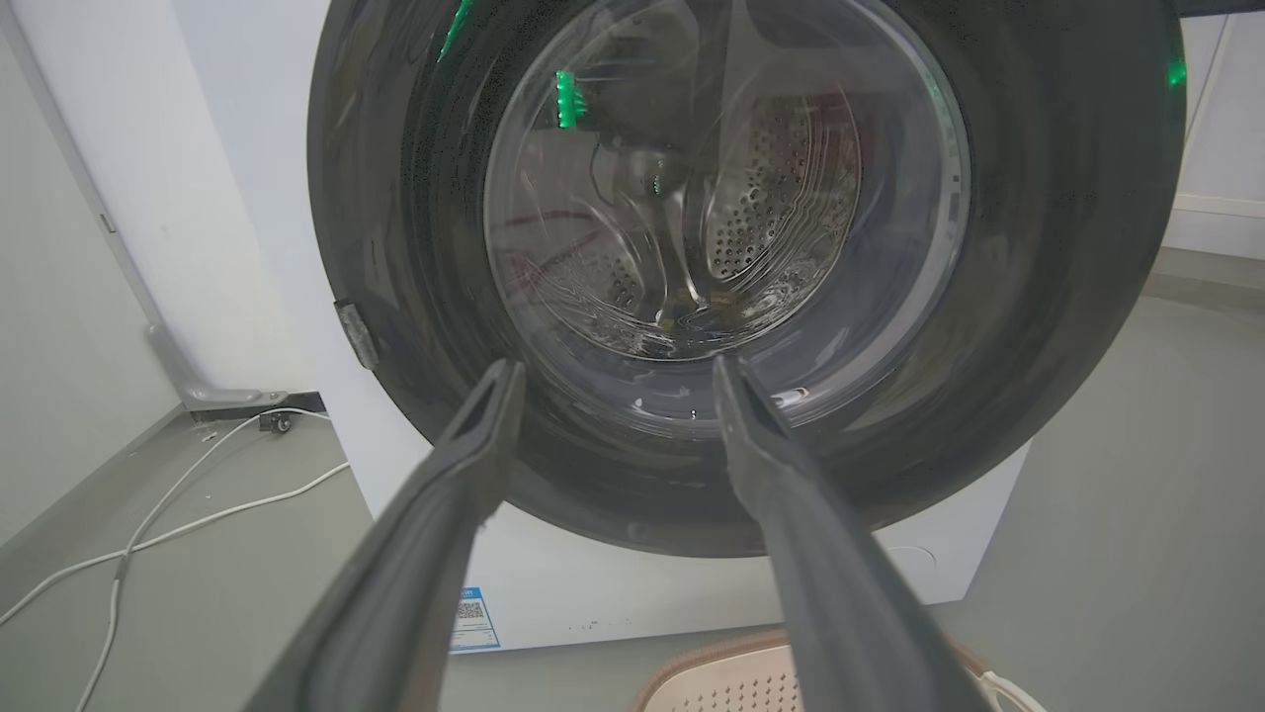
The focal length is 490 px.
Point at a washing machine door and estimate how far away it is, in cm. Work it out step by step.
Location: (1038, 298)
Endpoints: (327, 279), (1145, 279)
Apparent size = 1145 − 327 = 818 px
Actual size ≈ 48.8 cm
Distance from the camera = focal length × actual size / apparent size = 490 × 48.8 / 818 = 29.2 cm
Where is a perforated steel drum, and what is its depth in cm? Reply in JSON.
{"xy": [771, 187], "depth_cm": 37.4}
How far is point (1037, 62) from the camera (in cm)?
23.4
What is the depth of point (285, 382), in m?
1.050
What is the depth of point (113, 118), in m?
0.784
